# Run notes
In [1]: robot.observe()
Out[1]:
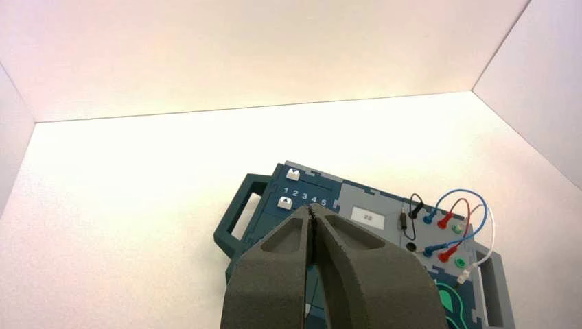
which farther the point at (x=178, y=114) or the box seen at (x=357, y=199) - the point at (x=178, y=114)
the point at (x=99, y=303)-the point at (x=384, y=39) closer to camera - the point at (x=99, y=303)
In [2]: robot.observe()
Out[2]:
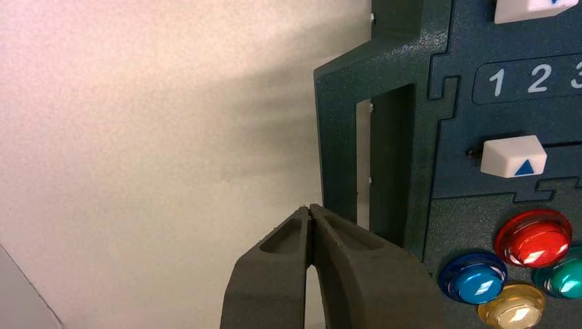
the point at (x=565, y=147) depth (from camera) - 12.4 cm
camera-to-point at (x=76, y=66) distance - 19.5 cm
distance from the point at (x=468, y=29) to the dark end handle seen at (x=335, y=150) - 6.6 cm
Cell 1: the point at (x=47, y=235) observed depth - 45.1 cm
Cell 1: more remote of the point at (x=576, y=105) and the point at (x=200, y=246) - the point at (x=576, y=105)
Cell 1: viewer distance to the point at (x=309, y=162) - 61.9 cm
